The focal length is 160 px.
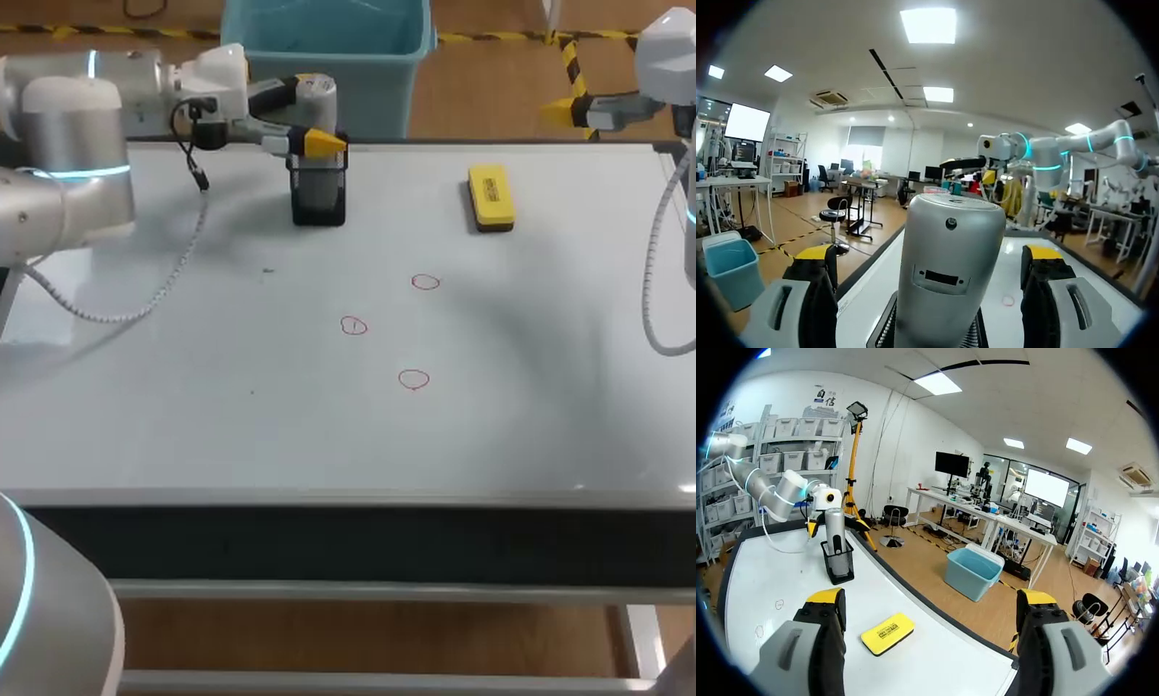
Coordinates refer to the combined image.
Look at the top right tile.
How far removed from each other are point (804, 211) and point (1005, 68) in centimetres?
415.7

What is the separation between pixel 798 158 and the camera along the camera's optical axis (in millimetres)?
3456

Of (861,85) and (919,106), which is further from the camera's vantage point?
(919,106)

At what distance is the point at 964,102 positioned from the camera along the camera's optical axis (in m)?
3.275

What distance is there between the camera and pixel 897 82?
2.680 meters

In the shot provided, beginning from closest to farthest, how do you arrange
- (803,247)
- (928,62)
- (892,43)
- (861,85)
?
(803,247), (892,43), (928,62), (861,85)

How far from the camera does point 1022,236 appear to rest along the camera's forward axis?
0.556 m

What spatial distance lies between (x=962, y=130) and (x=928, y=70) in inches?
118.65

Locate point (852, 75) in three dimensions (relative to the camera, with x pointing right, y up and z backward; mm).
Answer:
(-1415, 1849, -2345)

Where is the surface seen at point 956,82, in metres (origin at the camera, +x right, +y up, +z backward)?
(0.495, 1.639, -2.495)

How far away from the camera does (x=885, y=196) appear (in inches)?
206.28

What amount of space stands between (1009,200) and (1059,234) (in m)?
1.875

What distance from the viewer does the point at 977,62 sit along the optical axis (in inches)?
71.91

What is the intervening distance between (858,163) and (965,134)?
3.743m

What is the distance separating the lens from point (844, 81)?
2526 millimetres

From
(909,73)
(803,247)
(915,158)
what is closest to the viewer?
(803,247)

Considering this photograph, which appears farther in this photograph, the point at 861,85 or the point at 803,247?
the point at 861,85

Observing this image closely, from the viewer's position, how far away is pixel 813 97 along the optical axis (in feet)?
10.019

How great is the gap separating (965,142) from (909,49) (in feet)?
12.362

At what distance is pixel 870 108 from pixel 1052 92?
4245 mm

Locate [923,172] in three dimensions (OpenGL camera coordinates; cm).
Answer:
(-10.9, 2.4, -515.5)

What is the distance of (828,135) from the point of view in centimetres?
475.6
